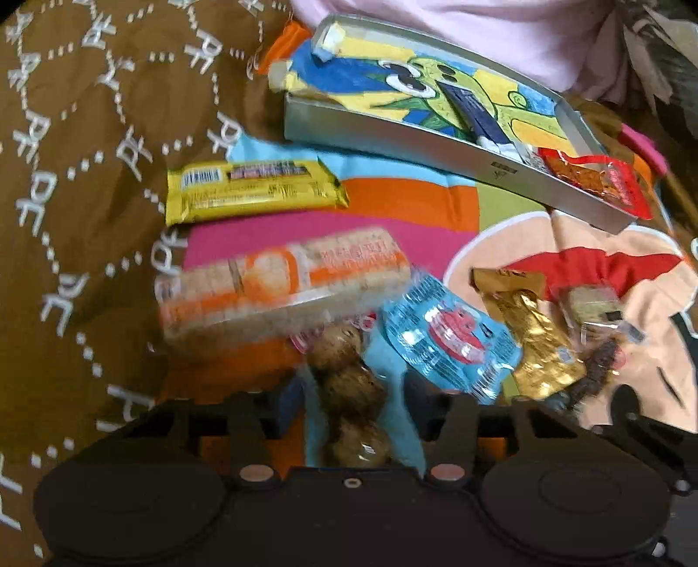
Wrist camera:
Quick check: width of the orange-and-white snack pack at (287,290)? (Unit: millimeters) A rough figure will do. Digits only. 41
Please tell me the depth of the metal tray at (311,121) as seen from the camera. (Unit: millimeters) A rough figure will do. Digits only. 195
Work out how far the brown cloth at (114,93) is from the camera's viewpoint. (Unit: millimeters) A rough figure will do. Digits only. 129
